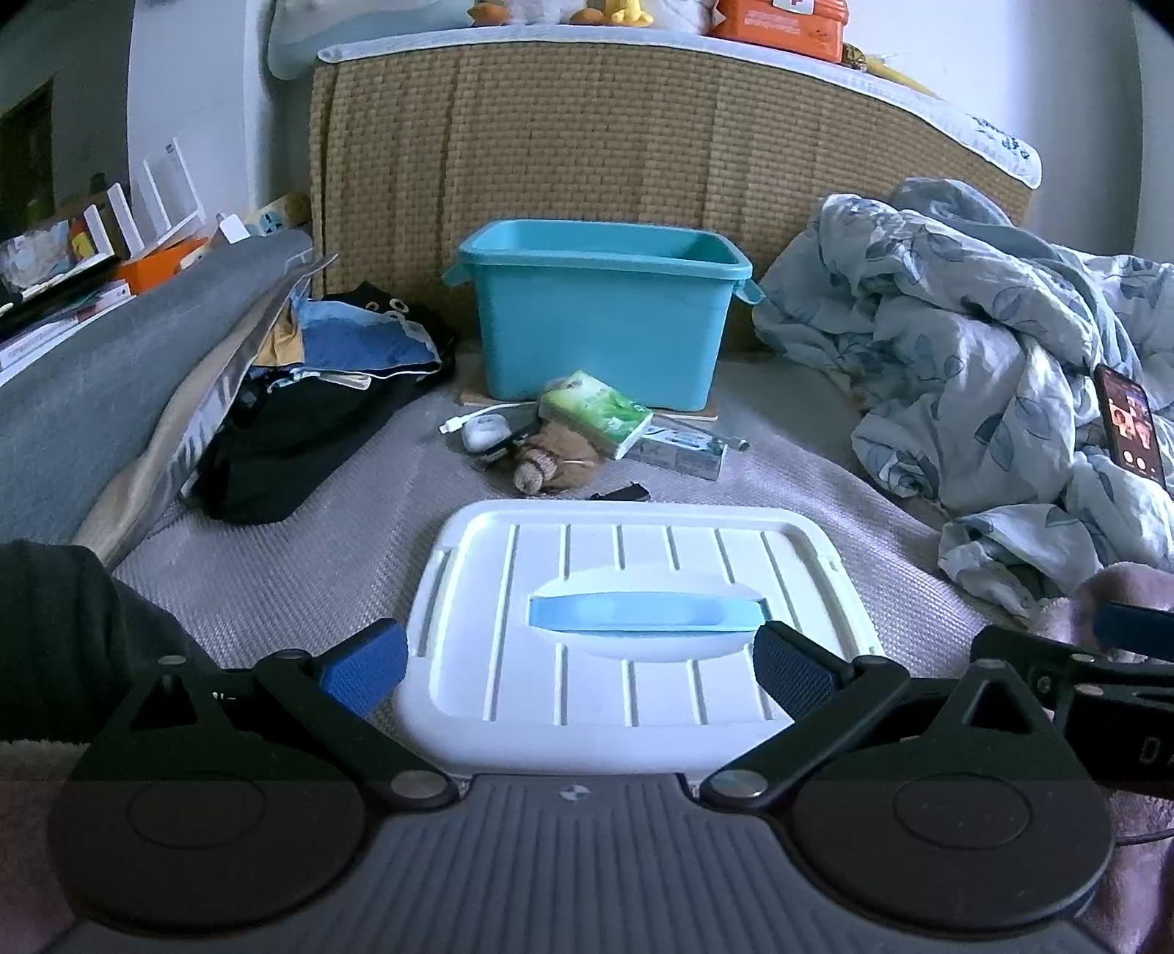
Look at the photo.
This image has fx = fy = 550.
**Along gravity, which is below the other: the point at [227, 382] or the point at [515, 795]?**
The point at [227, 382]

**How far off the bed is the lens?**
~23.4 centimetres

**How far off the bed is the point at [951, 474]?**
~2.8 centimetres

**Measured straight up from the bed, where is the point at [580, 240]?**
~14.1 centimetres

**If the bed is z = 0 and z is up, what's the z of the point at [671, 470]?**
~0.0 centimetres

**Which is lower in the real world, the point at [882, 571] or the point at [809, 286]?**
The point at [882, 571]

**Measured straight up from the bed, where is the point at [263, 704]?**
~15.8 centimetres

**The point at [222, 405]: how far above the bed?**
~5.9 centimetres

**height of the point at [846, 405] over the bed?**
~2.0 centimetres

